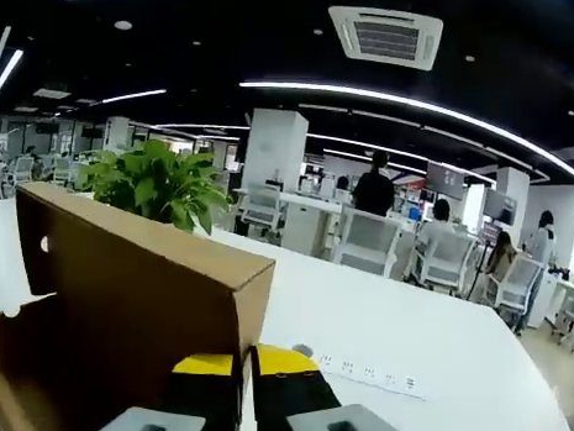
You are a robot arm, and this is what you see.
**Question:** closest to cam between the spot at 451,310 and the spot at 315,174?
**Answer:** the spot at 451,310

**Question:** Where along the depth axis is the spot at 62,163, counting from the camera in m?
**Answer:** 3.97 metres

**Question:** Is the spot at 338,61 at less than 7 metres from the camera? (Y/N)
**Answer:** Y

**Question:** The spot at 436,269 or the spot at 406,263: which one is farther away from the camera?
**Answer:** the spot at 406,263

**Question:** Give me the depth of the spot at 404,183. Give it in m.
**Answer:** 5.75 metres

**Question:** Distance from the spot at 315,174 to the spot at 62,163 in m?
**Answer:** 5.70 metres

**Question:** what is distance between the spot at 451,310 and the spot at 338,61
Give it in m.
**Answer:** 3.10 metres

